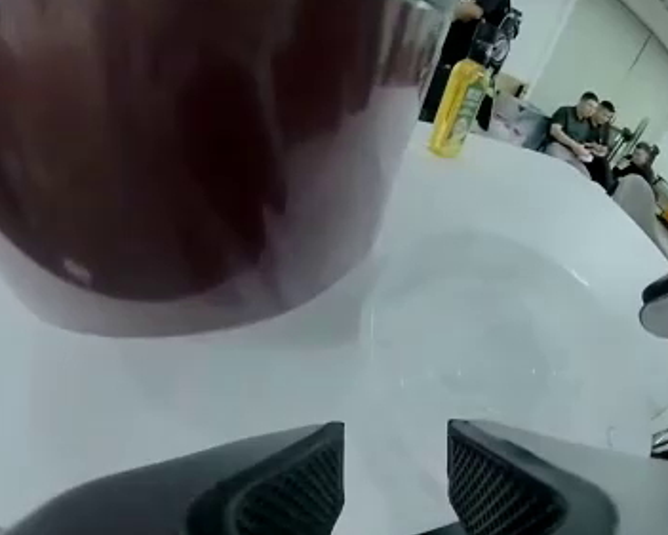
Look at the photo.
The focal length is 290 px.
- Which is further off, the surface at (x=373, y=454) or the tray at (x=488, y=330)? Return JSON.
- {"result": "tray at (x=488, y=330)"}
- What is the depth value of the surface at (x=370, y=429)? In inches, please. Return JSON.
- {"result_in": 5.7}
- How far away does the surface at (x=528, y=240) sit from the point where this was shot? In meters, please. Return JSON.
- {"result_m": 0.299}
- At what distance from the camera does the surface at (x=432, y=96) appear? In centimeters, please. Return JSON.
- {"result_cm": 170.9}
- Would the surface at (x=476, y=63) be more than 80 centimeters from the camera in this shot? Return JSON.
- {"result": false}
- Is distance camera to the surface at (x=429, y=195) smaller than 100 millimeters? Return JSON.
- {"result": false}
